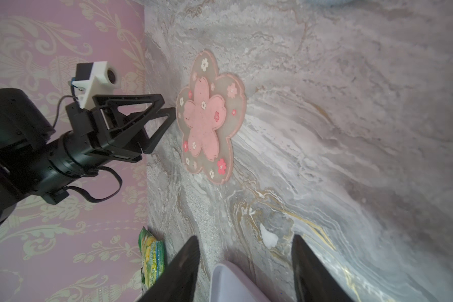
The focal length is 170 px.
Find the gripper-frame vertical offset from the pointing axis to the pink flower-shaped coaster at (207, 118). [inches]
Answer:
up by 0.8in
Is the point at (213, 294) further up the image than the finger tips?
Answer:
no
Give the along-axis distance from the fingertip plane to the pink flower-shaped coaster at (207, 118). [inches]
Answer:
5.8in
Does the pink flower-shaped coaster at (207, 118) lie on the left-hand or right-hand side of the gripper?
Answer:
left
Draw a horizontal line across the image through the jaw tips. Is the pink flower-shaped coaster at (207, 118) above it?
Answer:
yes
